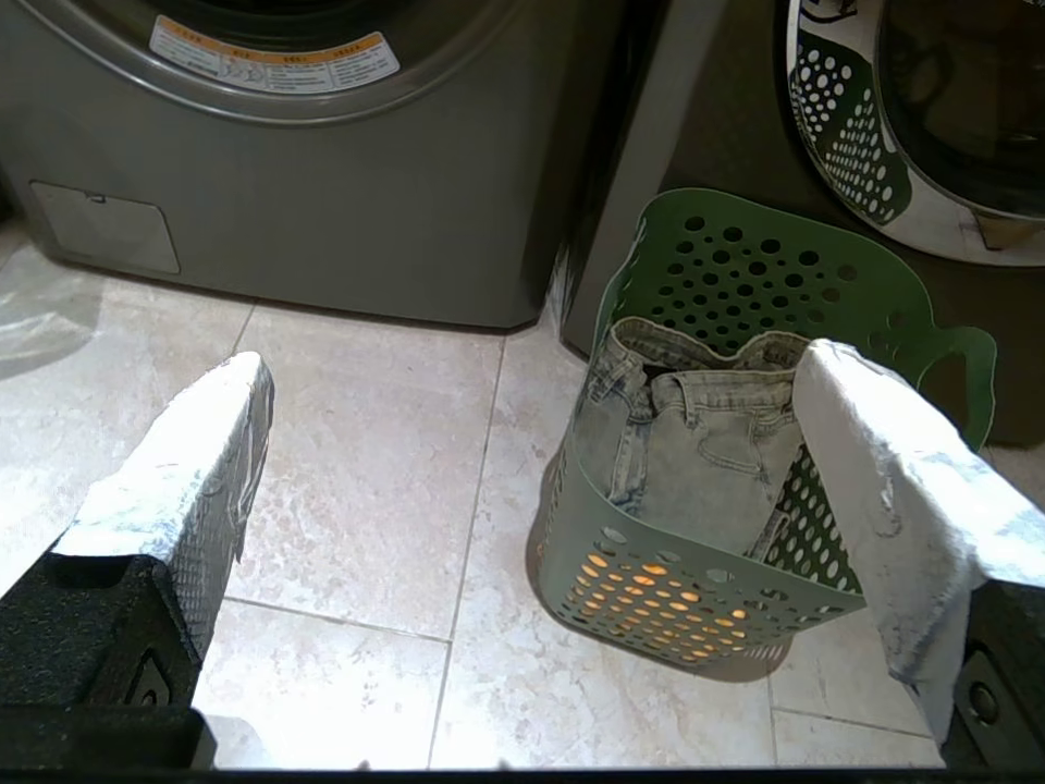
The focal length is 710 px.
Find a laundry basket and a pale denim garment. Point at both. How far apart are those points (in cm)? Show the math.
Laundry basket: pixel (738, 270), depth ~ 75.4 cm
Pale denim garment: pixel (689, 437), depth ~ 71.7 cm
Offset across the image ~ 18.7 cm
Depth offset = 75.4 - 71.7 = 3.7 cm
Distance = sqrt(offset across the image**2 + depth offset**2) = sqrt(18.7**2 + 3.7**2) = 19.1 cm
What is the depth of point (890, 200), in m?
0.67
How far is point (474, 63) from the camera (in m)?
0.67
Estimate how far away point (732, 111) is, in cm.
64.1
